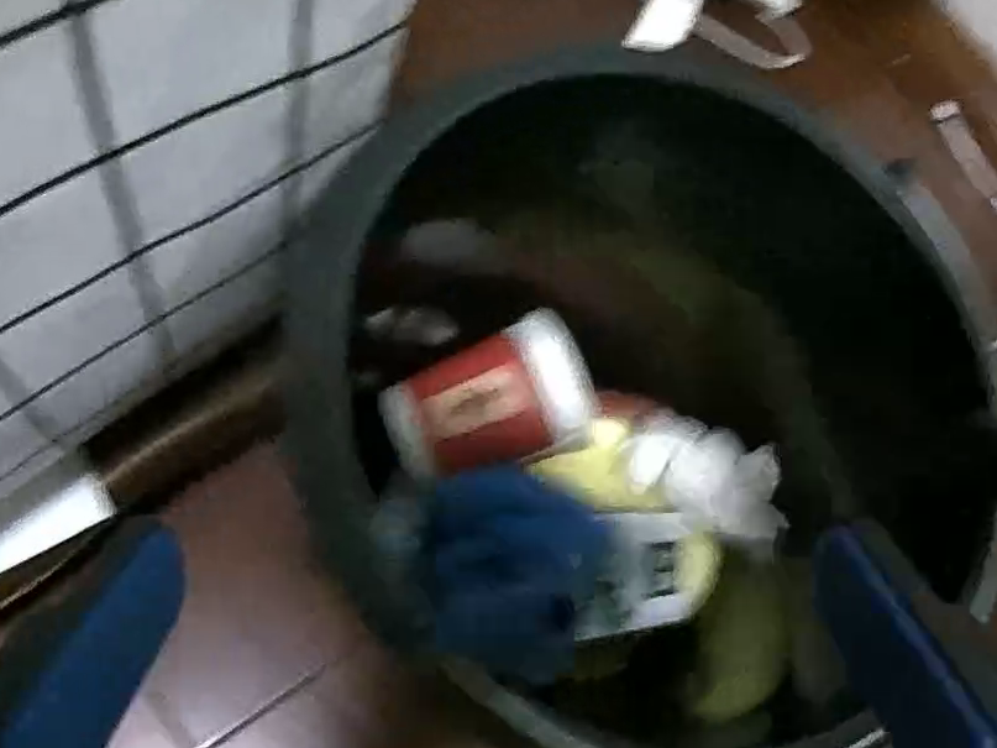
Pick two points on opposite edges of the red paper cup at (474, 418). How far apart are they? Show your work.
Physical size ≈ 9.0 cm
Edge pixels: (399, 456), (585, 363)
Apparent size = √((585 - 399)² + (456 - 363)²) = 208 px
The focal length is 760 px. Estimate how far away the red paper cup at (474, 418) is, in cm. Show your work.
Depth = focal length × physical size / apparent size = 760 × 9.0 / 208 = 32.9 cm
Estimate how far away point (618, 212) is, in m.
0.31
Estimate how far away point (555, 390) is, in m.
0.32
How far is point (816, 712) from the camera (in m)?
0.20
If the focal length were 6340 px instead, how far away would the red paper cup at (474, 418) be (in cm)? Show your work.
Depth = focal length × physical size / apparent size = 6340 × 9.0 / 208 = 274.3 cm
